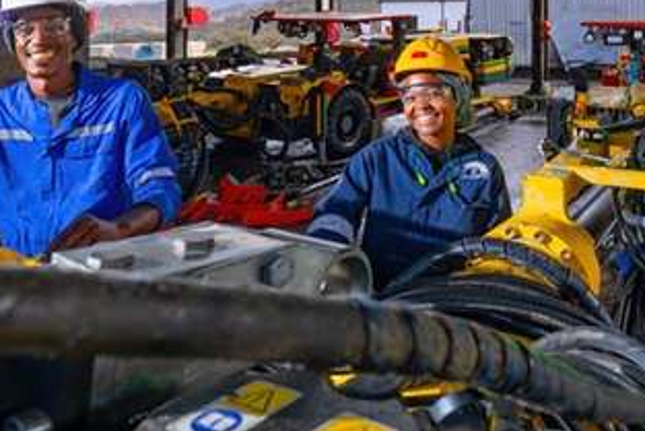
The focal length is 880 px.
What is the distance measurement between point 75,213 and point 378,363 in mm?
1910

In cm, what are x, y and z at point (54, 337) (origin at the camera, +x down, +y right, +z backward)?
(7, -15, -52)

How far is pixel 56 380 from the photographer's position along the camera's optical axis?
0.84 meters

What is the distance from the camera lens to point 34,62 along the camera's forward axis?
2.38 meters

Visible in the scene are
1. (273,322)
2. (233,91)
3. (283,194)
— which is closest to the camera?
(273,322)

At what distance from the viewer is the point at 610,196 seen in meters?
2.14

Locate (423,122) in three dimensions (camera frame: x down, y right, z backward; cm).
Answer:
(-27, 29, -254)

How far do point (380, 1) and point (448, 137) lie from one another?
36846mm

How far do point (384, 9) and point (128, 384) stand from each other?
116 ft

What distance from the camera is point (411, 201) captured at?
2497 mm

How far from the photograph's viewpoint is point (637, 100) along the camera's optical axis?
579 cm

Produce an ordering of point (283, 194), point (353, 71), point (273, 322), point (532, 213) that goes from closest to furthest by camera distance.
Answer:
point (273, 322) → point (532, 213) → point (283, 194) → point (353, 71)

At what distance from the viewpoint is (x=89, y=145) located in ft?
8.01

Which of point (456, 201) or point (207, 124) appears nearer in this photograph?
point (456, 201)

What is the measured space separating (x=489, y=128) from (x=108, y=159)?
9.27m

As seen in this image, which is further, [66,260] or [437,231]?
[437,231]

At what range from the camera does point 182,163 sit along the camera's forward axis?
788cm

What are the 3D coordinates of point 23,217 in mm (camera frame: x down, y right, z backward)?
(7, -806, -2477)

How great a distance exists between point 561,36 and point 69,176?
71.8ft

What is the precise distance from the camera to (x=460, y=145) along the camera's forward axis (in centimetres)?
259

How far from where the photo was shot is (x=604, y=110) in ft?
19.5

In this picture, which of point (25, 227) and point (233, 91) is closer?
point (25, 227)

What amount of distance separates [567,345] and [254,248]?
44 cm
